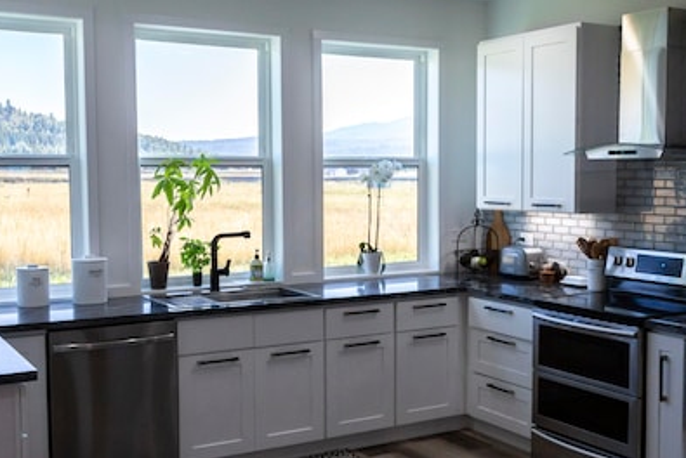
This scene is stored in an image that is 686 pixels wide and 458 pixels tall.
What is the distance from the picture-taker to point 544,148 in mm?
5044

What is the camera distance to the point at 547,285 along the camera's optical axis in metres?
5.14

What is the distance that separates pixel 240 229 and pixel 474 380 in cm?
163

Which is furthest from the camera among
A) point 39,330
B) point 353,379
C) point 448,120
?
point 448,120

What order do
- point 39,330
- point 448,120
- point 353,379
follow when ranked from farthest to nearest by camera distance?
point 448,120 → point 353,379 → point 39,330

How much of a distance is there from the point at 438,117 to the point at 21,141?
253 cm

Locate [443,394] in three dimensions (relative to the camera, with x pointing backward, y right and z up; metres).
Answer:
(-5.17, 0.59, -0.97)

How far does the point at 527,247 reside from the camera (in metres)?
5.60

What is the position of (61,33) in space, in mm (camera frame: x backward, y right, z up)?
(-4695, -1450, 1007)

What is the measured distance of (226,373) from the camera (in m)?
4.51

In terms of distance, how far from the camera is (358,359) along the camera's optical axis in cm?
489

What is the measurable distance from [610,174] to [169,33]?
101 inches

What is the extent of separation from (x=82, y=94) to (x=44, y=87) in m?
0.20

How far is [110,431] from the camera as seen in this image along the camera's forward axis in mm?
4219

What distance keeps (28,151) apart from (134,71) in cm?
68

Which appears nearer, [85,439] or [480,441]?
[85,439]

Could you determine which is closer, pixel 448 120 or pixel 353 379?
pixel 353 379

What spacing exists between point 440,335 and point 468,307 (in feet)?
0.78

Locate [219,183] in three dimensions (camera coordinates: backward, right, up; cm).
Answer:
(-515, -70, 26)

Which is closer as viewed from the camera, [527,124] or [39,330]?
[39,330]

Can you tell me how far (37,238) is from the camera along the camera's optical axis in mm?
4688

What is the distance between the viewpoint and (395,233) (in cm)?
579

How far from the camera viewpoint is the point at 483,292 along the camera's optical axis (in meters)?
5.02
